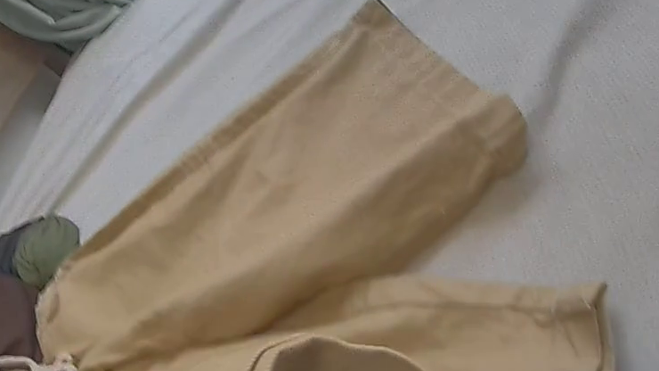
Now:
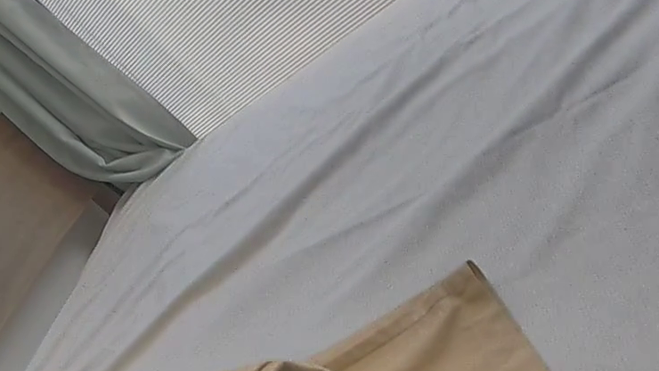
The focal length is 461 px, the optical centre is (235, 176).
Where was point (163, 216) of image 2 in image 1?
[113, 58]
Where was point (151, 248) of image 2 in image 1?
[103, 85]
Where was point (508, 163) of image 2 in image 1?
out of view
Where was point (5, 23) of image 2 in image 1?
out of view
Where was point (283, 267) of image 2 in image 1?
[221, 55]
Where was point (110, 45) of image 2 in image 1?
out of view
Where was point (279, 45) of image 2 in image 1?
out of view
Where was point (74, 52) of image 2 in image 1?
out of view
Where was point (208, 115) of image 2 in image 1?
out of view
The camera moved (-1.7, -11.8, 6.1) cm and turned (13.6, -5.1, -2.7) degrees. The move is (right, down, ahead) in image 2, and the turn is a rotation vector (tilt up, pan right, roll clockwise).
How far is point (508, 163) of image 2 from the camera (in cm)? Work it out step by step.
Match in image 1: out of view, so can't triangulate
Depth by eye: about 37.8 cm
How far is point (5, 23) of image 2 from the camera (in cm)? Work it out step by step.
Match in image 1: out of view, so can't triangulate
Depth by eye: about 116.9 cm
